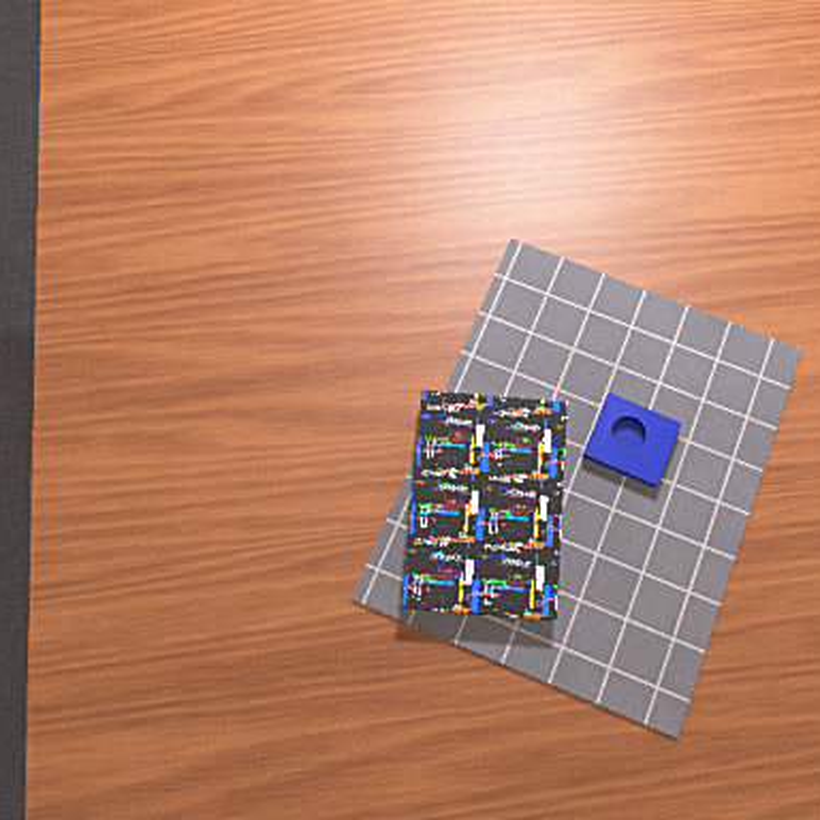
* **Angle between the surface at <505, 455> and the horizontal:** 0 degrees
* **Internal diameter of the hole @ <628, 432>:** 3 centimetres
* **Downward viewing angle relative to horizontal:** 73 degrees
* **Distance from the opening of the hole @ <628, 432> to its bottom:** 1 centimetre
